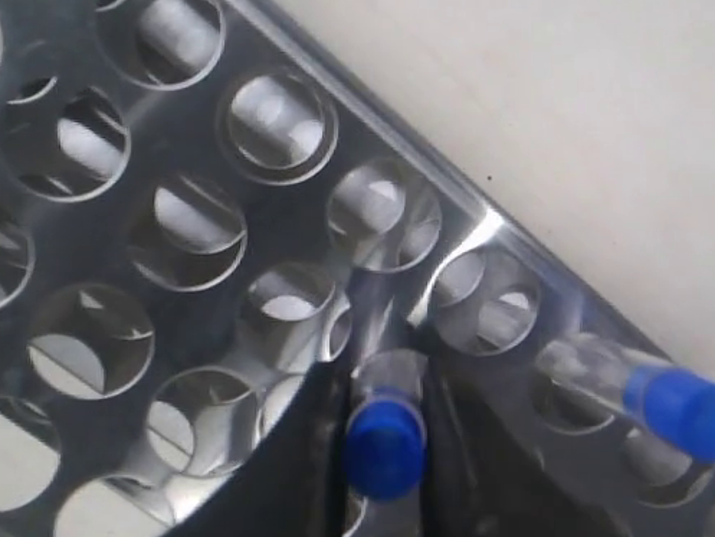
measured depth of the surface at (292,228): 13.5 cm
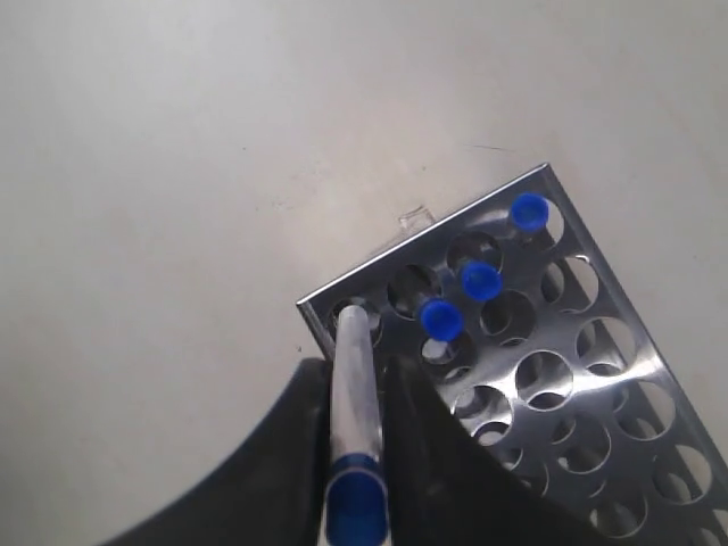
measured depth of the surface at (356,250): 29.9 cm
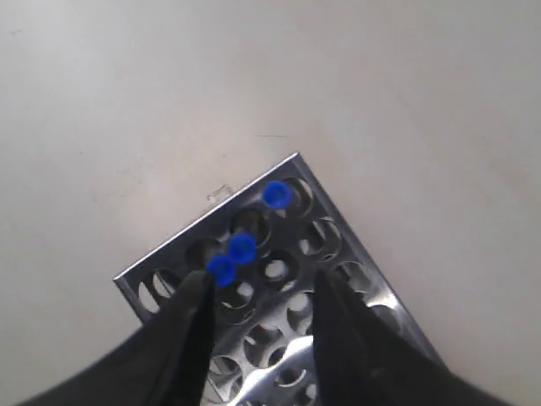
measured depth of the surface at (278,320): 21.5 cm
